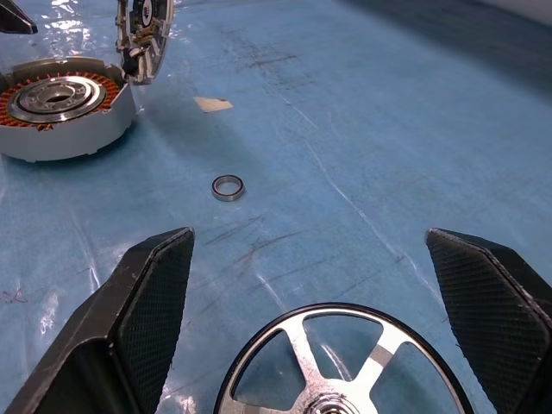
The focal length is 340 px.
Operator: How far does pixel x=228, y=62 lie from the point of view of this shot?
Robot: approx. 331 millimetres
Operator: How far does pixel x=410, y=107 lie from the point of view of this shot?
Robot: approx. 292 millimetres
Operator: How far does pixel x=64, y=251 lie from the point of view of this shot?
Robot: approx. 178 millimetres
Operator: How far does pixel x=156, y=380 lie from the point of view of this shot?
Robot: approx. 71 millimetres
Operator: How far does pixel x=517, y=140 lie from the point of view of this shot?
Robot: approx. 266 millimetres
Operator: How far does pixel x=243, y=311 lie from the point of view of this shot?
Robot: approx. 161 millimetres
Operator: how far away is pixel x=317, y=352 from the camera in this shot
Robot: approx. 148 millimetres
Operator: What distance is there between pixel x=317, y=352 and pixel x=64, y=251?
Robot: approx. 138 millimetres
